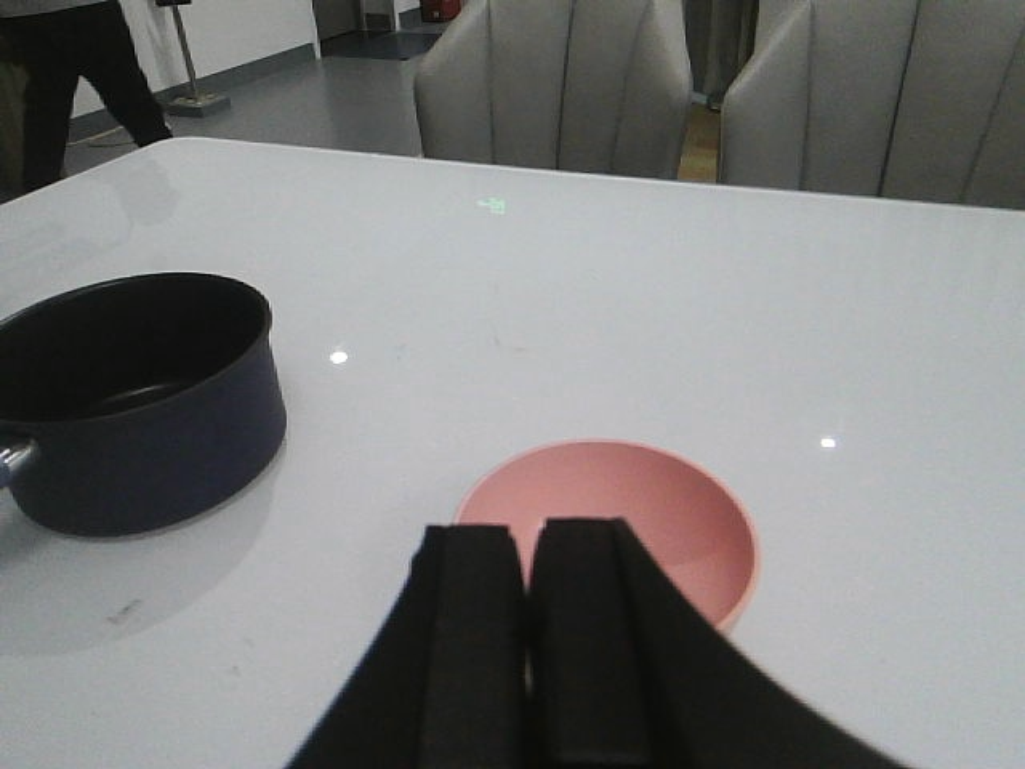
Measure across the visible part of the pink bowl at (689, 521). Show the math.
Actual span ≈ 13.1 cm
Edge pixels: (479, 482), (759, 558)
Apparent span = sqrt((759 - 479)^2 + (558 - 482)^2) = 290 px
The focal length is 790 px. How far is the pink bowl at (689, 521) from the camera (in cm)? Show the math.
Distance from the camera = focal length * actual span / apparent span = 790 * 13.1 / 290 = 35.7 cm
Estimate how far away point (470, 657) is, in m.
0.081
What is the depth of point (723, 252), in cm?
72.2
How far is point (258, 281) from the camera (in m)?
0.719
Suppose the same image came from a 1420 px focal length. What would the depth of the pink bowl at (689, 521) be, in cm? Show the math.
Distance from the camera = focal length * actual span / apparent span = 1420 * 13.1 / 290 = 64.1 cm
